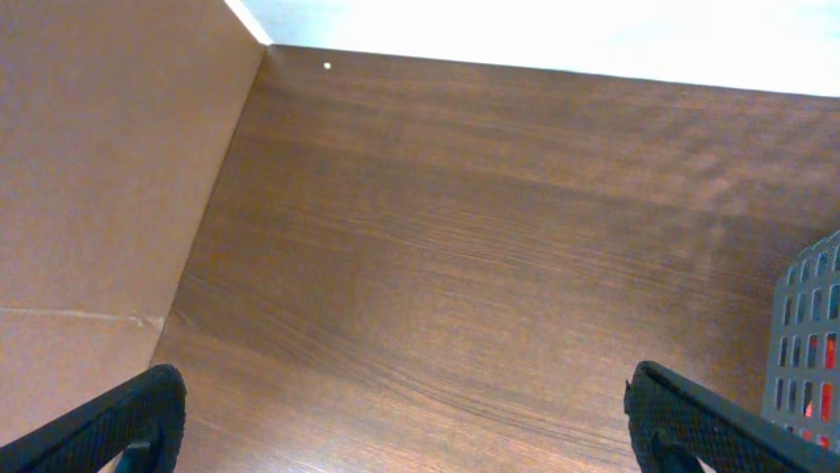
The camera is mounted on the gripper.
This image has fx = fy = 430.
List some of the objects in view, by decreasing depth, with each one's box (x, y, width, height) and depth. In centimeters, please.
- brown cardboard box: [0, 0, 262, 444]; 45.1 cm
- gray plastic basket: [761, 231, 79, 221]; 33.4 cm

